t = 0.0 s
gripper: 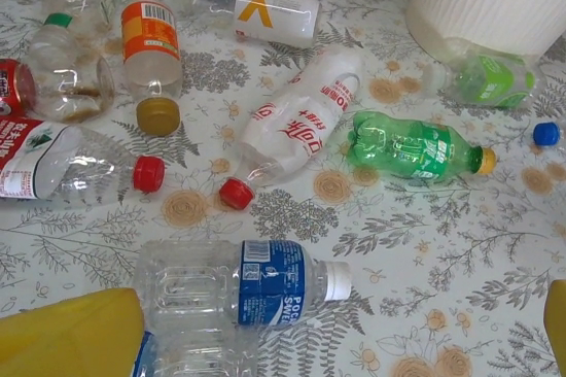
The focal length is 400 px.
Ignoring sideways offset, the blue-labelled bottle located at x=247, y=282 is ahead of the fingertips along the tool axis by 15 centimeters.
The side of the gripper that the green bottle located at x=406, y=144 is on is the right.
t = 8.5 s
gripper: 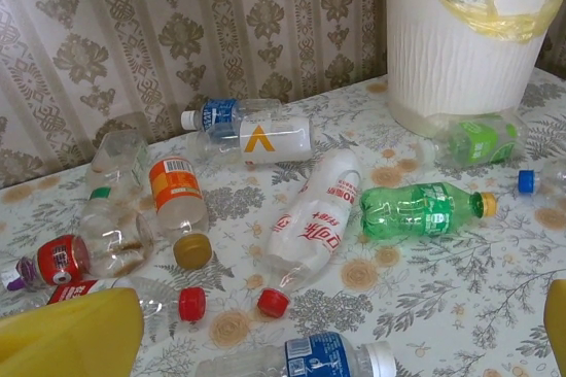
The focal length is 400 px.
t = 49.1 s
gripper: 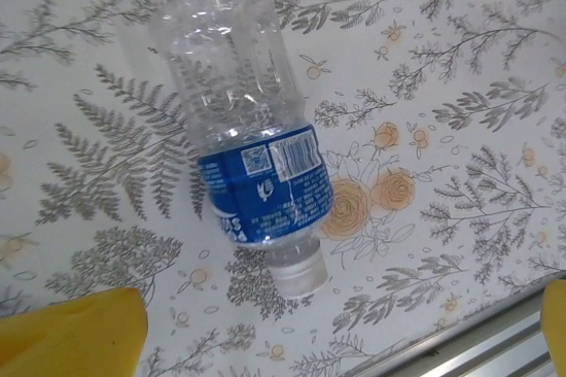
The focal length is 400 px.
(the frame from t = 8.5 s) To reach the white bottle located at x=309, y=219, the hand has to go left.
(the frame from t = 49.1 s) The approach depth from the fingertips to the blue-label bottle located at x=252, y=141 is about 10 centimeters.
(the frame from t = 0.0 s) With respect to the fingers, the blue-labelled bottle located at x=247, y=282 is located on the left.
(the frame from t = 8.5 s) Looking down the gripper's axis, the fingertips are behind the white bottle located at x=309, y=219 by 32 centimeters.
